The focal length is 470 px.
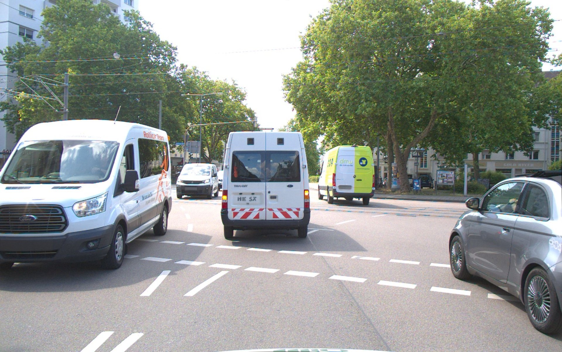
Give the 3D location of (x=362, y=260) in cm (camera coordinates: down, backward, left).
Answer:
(143, -815, -132)

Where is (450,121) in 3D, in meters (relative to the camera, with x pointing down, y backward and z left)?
(-5.25, -50.40, -17.55)

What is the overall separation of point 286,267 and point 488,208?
122 inches

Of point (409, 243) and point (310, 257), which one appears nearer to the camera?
point (310, 257)

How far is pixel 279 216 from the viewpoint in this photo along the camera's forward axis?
32.9 feet

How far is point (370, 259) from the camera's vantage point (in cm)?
830

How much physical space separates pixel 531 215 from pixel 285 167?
795 cm

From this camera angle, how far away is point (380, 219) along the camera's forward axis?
15.0 metres

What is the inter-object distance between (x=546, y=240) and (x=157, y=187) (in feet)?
25.4

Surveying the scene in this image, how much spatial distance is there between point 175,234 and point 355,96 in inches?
1083

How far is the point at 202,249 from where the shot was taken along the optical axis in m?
9.37

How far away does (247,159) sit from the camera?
491 inches

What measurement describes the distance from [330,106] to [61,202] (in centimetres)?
3714

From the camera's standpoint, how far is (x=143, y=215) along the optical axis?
8.98 meters

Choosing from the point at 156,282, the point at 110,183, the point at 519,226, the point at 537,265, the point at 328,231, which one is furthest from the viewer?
the point at 328,231

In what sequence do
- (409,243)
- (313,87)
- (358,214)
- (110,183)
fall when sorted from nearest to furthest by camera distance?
(110,183) → (409,243) → (358,214) → (313,87)

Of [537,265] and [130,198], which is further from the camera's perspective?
[130,198]

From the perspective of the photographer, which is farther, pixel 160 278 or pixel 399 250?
pixel 399 250

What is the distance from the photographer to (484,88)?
35846 mm

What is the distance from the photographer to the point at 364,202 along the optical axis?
2369 centimetres

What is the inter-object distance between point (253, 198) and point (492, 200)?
513cm

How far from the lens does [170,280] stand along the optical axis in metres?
6.68

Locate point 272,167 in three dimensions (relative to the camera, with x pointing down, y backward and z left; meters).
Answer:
(-0.13, -12.53, 0.33)
